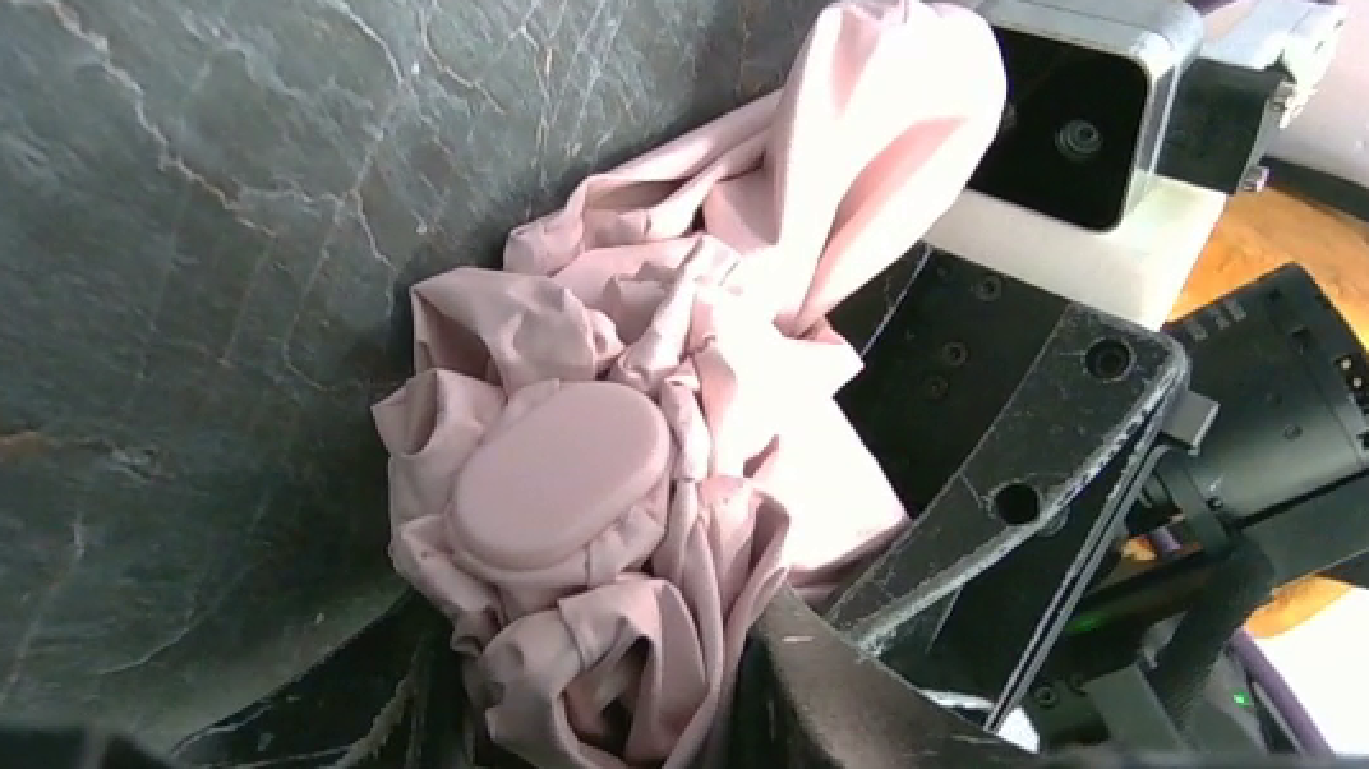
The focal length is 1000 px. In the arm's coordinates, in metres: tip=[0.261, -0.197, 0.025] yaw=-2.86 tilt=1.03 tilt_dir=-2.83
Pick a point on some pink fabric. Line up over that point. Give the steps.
Pink fabric: at (627, 453)
Spot straight below the gripper: (492, 506)
Error right in the image ≈ -0.010 m, after correcting for the viewing angle (in raw pixels, the point is right of the landing spot)
Error up in the image ≈ 0.040 m
Image right, in the arm's axes = (cos(yaw), sin(yaw)) = (cos(-2.86), sin(-2.86)) = (-0.961, -0.278)
Image up, in the arm's axes = (-sin(yaw), cos(yaw)) = (0.278, -0.961)
Move = error right × image right + error up × image up = -0.010 × (-0.961, -0.278) + 0.040 × (0.278, -0.961) = (0.021, -0.036) m
New position = tip + move = (0.261, -0.197) + (0.021, -0.036) = (0.282, -0.233) m
Distance to move = √(0.021² + (-0.036)²) = 0.042 m
Lined up to begin with (within 0.02 m)? 0.042 ≥ 0.02, so no
